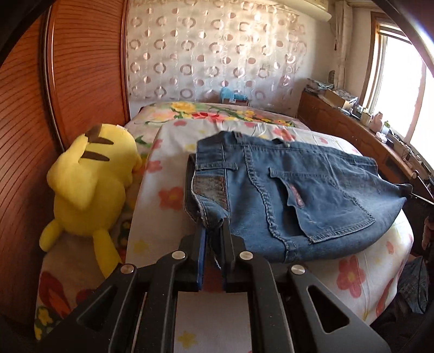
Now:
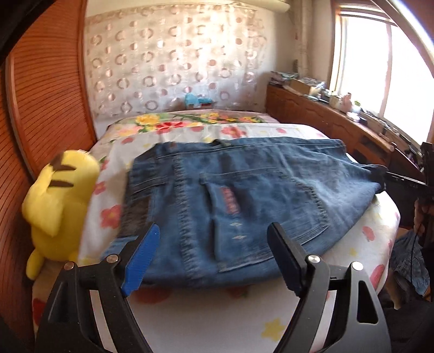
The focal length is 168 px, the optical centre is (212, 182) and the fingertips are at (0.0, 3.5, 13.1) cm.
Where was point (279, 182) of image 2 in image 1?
[330, 188]
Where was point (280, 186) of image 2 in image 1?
[331, 192]
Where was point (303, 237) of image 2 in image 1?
[360, 224]
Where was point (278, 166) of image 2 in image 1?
[328, 173]
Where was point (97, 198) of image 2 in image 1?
[152, 176]
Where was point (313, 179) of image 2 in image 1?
[354, 191]
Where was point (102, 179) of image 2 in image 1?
[156, 157]
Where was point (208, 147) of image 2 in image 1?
[272, 144]
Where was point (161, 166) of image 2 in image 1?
[230, 154]
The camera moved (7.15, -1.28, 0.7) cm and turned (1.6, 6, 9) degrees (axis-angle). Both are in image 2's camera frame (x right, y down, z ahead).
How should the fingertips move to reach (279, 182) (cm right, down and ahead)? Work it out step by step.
Same point in image 1: (330, 188)
Lens distortion: too large to triangulate
Depth ≈ 24.6 cm
Right of the camera ≈ 10.3 cm
Down from the camera ≈ 0.0 cm
From the fingertips = (right, down, depth) − fingertips = (10.3, 0.0, 24.6) − (0.0, 3.5, 13.1) = (10.3, -3.5, 11.5) cm
Is that point where the fingertips would close? no
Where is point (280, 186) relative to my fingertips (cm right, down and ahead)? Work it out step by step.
Same point in image 1: (331, 192)
Lens distortion: too large to triangulate
Depth ≈ 23.9 cm
Right of the camera ≈ 10.3 cm
Down from the camera ≈ 0.6 cm
From the fingertips = (right, down, depth) − fingertips = (10.3, 0.6, 23.9) − (0.0, 3.5, 13.1) = (10.3, -2.9, 10.8) cm
Is that point where the fingertips would close? no
